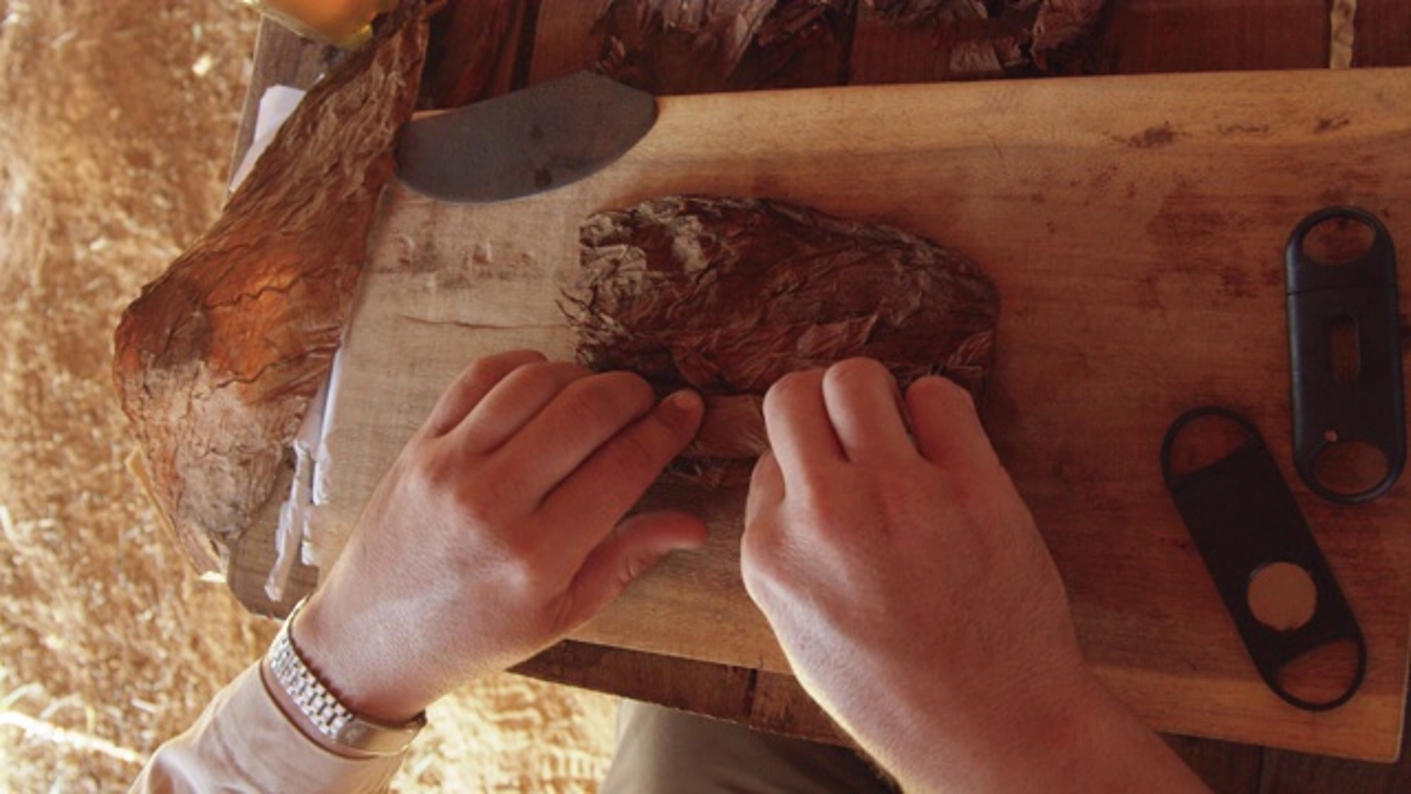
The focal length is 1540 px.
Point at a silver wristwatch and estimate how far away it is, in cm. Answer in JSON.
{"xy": [331, 706], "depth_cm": 57.7}
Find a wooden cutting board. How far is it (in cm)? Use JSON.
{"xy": [1081, 336], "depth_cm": 53.8}
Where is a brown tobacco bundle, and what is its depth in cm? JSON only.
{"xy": [768, 307], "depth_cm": 55.4}
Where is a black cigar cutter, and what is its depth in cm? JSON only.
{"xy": [1262, 552], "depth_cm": 50.8}
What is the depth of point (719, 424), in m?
0.55
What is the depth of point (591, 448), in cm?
53.6
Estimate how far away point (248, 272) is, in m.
0.63
